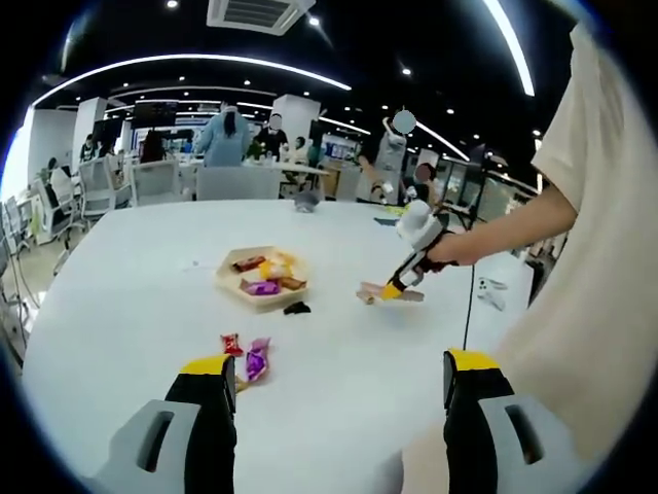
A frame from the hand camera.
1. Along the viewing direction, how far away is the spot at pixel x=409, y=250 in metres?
0.826 m
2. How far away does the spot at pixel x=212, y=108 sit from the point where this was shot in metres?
4.363 m
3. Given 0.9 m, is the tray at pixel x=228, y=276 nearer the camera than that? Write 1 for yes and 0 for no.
1
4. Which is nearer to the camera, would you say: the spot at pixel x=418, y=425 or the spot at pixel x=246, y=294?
The spot at pixel x=418, y=425
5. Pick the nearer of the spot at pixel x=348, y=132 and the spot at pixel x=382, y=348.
The spot at pixel x=382, y=348
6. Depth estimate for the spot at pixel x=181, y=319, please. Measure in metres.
0.297 m
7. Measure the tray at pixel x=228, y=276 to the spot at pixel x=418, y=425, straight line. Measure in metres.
0.446 m
